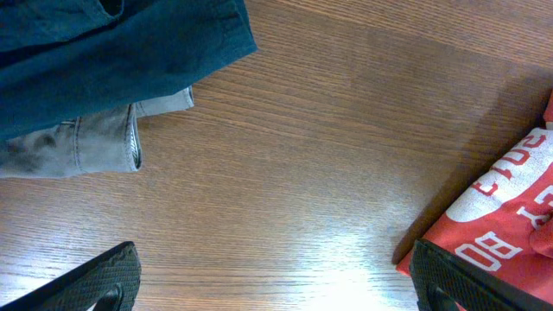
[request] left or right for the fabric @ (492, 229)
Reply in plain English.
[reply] Compared with the jaws, the fabric @ (492, 229) is off to the right.
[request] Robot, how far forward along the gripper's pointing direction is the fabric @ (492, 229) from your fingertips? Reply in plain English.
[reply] The gripper's remaining advance to be level with the fabric @ (492, 229) is 5.7 in.
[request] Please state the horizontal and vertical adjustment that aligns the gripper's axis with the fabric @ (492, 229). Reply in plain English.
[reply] Aligning the claw with the fabric @ (492, 229) in the end effector's frame takes 8.4 in right and 4.5 in down.
